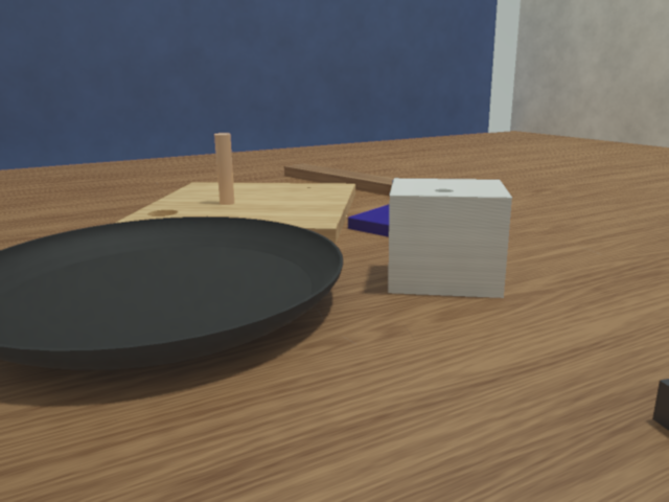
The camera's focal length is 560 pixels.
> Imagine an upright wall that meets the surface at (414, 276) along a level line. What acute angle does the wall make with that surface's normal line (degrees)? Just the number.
90
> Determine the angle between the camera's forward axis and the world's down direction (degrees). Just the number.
72
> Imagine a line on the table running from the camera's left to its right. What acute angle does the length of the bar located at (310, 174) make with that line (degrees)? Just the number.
47
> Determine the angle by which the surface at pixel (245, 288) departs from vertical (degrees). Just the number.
90
